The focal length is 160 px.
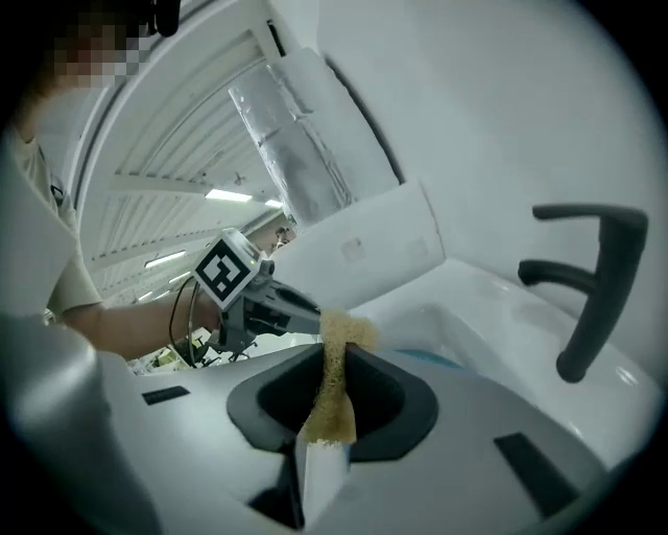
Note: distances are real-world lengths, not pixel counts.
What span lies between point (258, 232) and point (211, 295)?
20.218ft

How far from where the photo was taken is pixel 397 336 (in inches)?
12.69

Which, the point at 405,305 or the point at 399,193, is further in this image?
the point at 399,193

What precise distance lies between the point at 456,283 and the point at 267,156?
642 mm

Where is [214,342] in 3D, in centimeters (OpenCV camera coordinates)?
(-17.0, 10.6, 17.9)

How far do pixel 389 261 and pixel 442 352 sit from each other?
27.0 centimetres

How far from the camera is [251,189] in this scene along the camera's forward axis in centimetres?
297.9

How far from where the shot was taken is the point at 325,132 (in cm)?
40.5

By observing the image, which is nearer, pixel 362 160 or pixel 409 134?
pixel 409 134

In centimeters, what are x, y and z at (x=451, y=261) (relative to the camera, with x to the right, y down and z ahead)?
(30.6, -1.5, 35.9)

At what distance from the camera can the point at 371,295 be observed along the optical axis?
0.470 m

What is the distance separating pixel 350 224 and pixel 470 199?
28.8 cm

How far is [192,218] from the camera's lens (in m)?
2.636

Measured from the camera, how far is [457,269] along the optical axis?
1.070 ft

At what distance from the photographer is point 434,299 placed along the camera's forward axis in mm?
305

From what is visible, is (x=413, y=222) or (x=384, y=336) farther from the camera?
(x=413, y=222)

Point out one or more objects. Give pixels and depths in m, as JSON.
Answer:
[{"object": "yellow sponge", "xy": [337, 387], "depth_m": 0.092}]

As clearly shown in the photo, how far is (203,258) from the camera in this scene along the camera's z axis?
0.479 feet
